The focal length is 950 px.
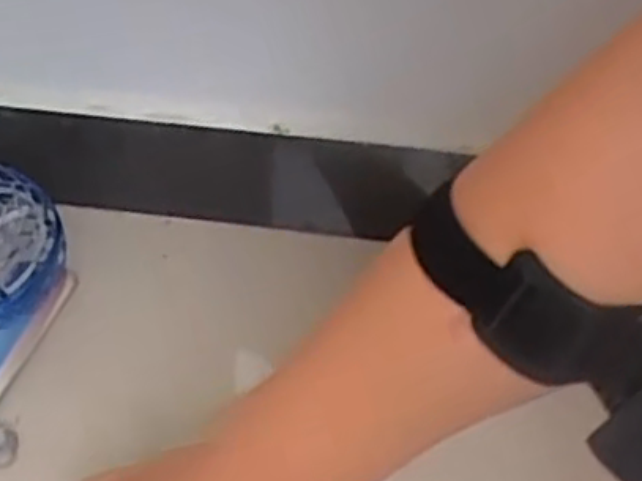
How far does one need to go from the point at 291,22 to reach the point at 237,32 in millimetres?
29

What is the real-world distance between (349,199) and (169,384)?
0.153 meters

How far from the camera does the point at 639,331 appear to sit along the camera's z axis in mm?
295

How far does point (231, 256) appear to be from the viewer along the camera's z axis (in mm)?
598

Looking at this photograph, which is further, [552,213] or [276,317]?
[276,317]

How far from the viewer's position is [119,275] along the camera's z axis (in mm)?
577

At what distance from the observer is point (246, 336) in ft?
1.852

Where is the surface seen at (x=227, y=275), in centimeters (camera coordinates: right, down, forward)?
(-5.8, 2.2, 59.0)

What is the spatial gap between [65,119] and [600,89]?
0.346 meters

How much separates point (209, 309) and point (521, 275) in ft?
1.000

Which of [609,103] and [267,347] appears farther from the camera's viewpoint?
[267,347]

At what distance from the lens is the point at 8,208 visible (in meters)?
0.511

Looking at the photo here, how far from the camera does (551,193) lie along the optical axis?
0.942 feet

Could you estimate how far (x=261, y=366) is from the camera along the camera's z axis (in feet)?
1.820

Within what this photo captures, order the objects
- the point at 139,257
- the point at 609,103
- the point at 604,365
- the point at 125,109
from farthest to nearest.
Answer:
the point at 139,257, the point at 125,109, the point at 604,365, the point at 609,103

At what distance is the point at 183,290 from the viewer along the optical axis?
1.896 feet

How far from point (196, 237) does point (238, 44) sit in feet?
0.482

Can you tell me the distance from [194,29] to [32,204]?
0.134 m

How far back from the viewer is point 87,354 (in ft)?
1.788

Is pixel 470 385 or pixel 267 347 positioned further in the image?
pixel 267 347

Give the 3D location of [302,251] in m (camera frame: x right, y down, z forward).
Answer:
(-0.012, 0.007, 0.604)

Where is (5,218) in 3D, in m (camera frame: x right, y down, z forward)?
(-0.173, -0.012, 0.509)

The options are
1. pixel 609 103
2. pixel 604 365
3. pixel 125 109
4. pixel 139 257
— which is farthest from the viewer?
pixel 139 257
